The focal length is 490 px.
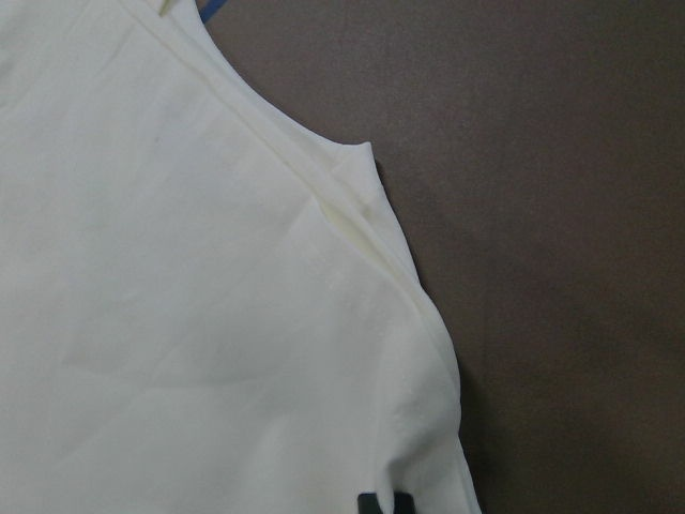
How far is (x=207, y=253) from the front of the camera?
0.759 feet

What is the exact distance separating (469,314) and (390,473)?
0.063 meters

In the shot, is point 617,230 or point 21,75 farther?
point 21,75

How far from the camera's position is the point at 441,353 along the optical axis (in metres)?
0.177

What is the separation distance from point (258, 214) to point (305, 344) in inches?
2.56

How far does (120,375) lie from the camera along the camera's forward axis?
23.0 centimetres

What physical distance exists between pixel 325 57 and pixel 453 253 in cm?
11.7

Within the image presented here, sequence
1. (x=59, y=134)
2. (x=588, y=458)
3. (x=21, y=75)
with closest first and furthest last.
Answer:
(x=588, y=458) < (x=59, y=134) < (x=21, y=75)

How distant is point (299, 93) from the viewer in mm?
238

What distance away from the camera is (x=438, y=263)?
193 mm

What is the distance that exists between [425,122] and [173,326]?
5.68 inches

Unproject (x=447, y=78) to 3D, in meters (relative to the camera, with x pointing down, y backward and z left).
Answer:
(-0.075, -0.211, -0.044)

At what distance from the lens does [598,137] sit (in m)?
0.183

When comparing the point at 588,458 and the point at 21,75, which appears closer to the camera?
the point at 588,458

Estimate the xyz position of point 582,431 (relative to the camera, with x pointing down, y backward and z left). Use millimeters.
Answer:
(57, -162, -78)

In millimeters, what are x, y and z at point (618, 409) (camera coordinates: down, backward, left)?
(50, -159, -89)

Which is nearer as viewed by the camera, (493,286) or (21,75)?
(493,286)

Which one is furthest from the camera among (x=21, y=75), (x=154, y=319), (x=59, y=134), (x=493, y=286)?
(x=21, y=75)

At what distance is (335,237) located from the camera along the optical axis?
211 mm

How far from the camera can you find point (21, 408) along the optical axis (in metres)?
0.247

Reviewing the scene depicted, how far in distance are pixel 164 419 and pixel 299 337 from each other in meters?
0.072

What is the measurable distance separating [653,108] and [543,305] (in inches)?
3.24

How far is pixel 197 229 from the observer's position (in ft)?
0.778
